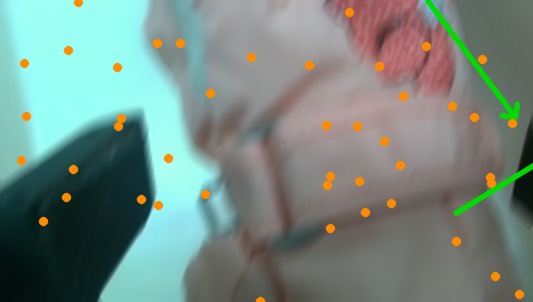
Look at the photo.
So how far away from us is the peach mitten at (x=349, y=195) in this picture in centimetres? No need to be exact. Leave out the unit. 8
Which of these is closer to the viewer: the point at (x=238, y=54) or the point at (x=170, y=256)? point at (x=238, y=54)
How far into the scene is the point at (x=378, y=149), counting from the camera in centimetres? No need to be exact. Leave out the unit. 8
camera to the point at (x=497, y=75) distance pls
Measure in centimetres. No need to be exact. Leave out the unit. 17
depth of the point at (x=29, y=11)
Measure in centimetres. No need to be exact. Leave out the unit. 21
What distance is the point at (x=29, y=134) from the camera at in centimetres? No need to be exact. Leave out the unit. 20
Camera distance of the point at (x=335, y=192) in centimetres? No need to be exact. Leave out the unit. 8
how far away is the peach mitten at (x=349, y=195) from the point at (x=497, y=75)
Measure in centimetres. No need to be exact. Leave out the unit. 14
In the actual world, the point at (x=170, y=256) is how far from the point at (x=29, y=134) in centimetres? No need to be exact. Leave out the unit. 9
